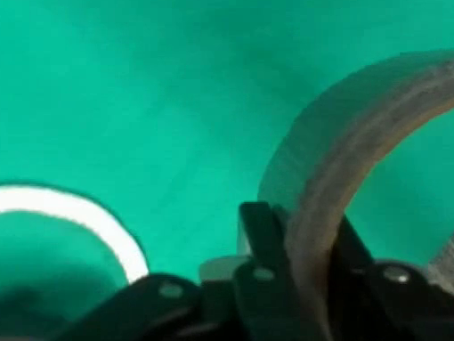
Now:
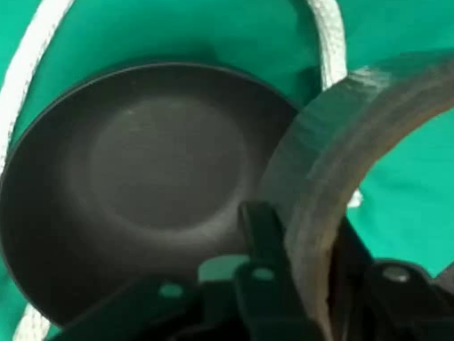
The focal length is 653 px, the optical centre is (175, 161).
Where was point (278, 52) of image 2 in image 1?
[96, 282]
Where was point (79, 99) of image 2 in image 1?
out of view
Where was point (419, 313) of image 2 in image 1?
on the gripper
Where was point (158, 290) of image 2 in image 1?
on the gripper
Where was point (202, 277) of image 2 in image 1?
on the gripper
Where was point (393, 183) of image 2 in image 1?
out of view
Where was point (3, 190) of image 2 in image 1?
out of view
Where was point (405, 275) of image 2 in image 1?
on the gripper
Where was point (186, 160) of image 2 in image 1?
out of view
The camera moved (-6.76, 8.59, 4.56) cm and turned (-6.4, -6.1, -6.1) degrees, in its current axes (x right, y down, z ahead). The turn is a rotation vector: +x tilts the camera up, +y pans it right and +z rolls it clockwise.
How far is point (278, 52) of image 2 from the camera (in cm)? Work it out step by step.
In image 1: (96, 282)
Lens distortion: small
With the camera's turn undone = (96, 282) rotated by (6.4, 6.1, 6.1) degrees = (158, 202)
Parallax in y = 202 - 52 = 150 px
Pixels from centre = 202 - 161 = 41 px
Depth = (focal length · move down - pixels from centre · move ahead) / parallax = (653 · 8.59 - 41 · 4.56) / 150 = (5609.27 - 186.96) / 150 = 5422.31 / 150 = 36.1 cm
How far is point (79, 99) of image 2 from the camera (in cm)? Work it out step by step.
In image 1: out of view, so can't triangulate
Depth by eye ≈ 31.5 cm
